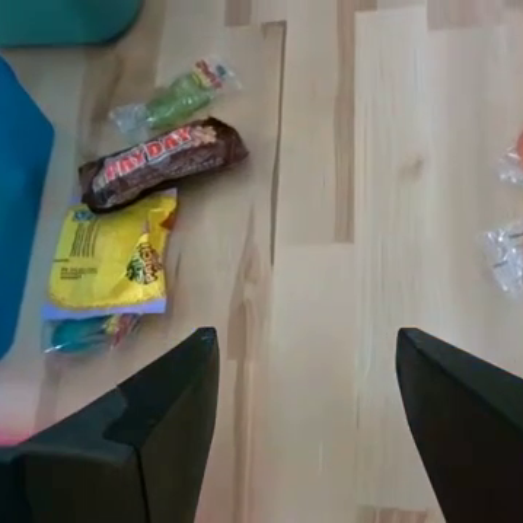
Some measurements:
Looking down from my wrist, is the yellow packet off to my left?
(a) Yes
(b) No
a
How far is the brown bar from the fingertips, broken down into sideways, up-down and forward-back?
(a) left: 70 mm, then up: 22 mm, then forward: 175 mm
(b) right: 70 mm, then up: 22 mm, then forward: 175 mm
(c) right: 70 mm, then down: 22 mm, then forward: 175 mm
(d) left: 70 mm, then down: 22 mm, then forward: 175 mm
a
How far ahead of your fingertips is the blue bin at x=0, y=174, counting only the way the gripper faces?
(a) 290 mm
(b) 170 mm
b
